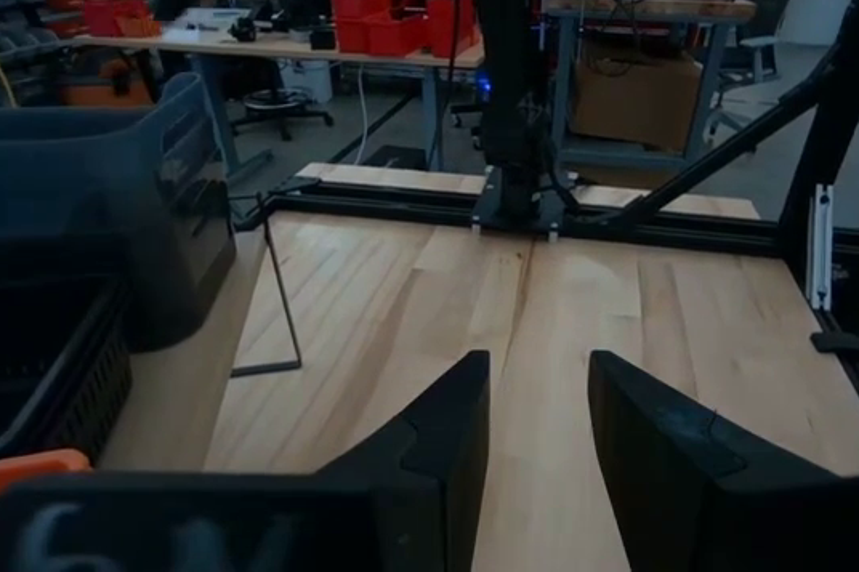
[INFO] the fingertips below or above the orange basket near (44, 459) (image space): above
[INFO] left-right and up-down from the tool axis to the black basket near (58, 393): left: 17.7 centimeters / down: 4.8 centimeters
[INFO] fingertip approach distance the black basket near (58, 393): 7.2 centimeters
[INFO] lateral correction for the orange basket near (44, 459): left
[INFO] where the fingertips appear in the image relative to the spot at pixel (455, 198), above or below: below
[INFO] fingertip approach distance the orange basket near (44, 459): 3.1 centimeters
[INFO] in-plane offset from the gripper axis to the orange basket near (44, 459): left: 14.7 centimeters / down: 4.6 centimeters
